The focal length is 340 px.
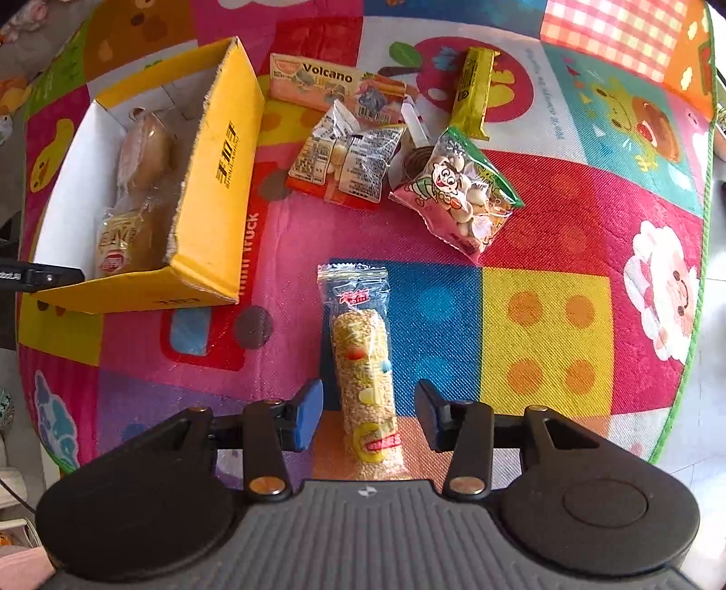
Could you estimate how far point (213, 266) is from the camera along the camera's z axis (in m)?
0.180

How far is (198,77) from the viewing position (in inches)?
7.92

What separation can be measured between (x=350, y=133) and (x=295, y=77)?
82 mm

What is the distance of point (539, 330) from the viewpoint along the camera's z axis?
0.657 ft

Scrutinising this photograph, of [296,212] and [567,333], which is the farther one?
[296,212]

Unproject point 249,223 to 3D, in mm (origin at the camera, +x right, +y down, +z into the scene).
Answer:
(-85, -59, 230)

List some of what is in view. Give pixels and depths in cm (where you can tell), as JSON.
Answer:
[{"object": "cereal bar", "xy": [366, 376]}, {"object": "play mat", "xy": [544, 317], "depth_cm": 20.1}]

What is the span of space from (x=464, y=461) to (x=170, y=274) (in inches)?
5.92

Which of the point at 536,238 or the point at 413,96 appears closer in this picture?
the point at 536,238

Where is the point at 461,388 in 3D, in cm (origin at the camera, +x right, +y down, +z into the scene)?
(5.6, 5.0, 19.7)

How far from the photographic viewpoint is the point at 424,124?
0.237 meters

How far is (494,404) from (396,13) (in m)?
0.382

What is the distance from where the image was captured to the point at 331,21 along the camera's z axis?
0.895ft

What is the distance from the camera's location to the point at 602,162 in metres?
0.222

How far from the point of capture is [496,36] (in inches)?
10.28

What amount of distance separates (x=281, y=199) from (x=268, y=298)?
0.239 feet

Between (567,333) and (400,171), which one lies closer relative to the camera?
(567,333)

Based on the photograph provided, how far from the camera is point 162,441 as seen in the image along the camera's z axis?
0.225 feet
